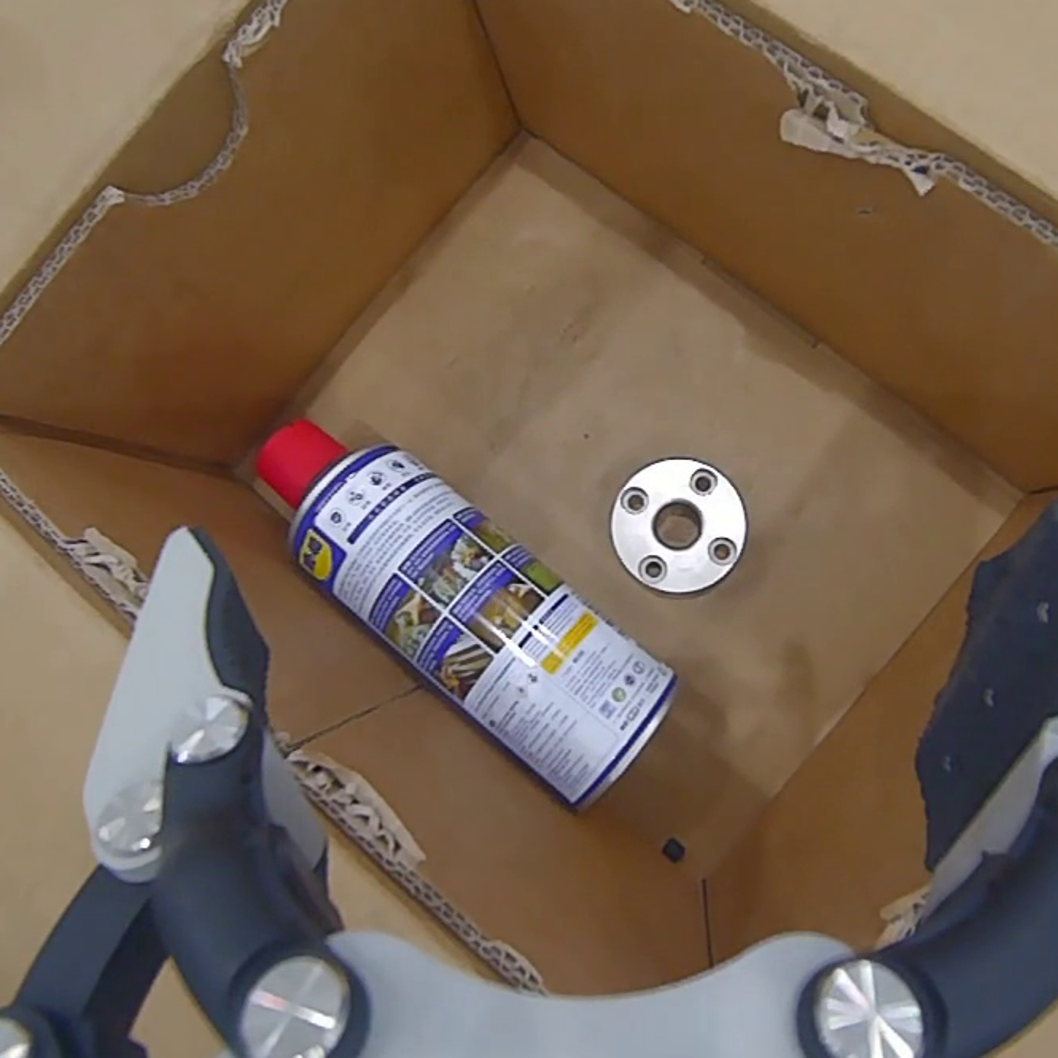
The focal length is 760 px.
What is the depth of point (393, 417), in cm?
35.5
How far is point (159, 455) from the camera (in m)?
0.308
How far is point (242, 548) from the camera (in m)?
0.287
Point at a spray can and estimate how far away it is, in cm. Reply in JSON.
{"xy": [487, 619], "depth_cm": 27.9}
